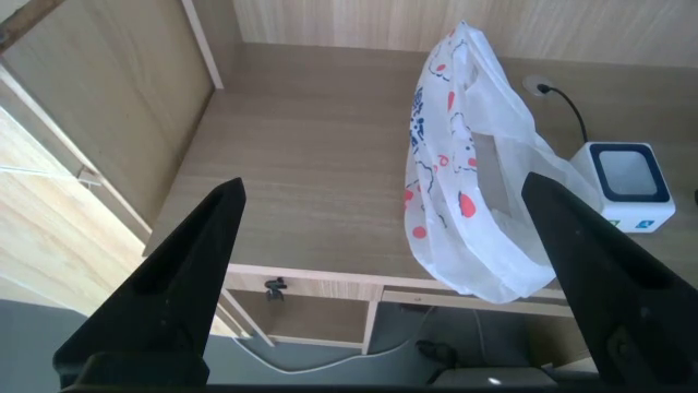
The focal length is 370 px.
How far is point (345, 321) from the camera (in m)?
0.969
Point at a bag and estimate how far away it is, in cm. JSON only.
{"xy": [476, 246], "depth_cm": 38.1}
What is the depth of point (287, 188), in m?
0.505
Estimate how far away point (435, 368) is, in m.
1.005
